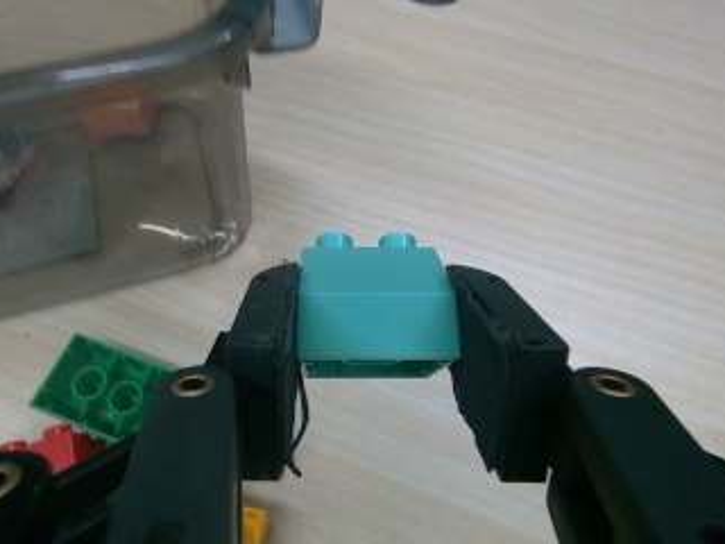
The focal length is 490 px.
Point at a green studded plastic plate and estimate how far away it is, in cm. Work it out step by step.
Position in the image: (100, 386)
Edges: (80, 428), (121, 347)
Size in the image = √((121 - 80)² + (428 - 347)²) = 91 px
Actual size ≈ 3.3 cm
Distance from the camera = focal length · actual size / size in the image = 490 · 3.3 / 91 = 17.8 cm
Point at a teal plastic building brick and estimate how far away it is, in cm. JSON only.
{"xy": [374, 311], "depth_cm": 9.6}
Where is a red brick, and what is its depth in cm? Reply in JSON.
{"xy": [62, 447], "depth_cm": 16.8}
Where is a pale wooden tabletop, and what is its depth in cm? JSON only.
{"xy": [590, 171], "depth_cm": 27.1}
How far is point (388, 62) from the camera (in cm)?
31.2
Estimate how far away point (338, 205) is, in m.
0.258
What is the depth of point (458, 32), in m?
0.327
